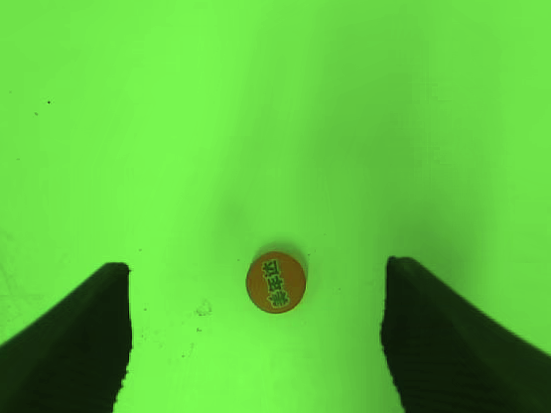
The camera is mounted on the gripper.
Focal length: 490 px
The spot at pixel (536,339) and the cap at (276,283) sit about 12.4 cm from each other.
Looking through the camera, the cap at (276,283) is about 22.5 cm away.
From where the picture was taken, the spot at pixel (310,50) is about 24.9 cm away.
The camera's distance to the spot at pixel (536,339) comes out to 23.3 cm.
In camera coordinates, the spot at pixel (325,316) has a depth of 23.6 cm.
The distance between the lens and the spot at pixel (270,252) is 23.0 cm.
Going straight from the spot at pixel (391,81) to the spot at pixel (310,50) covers 4.4 cm.
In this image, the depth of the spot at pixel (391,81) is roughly 24.6 cm.
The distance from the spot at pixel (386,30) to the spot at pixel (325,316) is 14.7 cm.
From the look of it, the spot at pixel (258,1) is 25.1 cm from the camera.
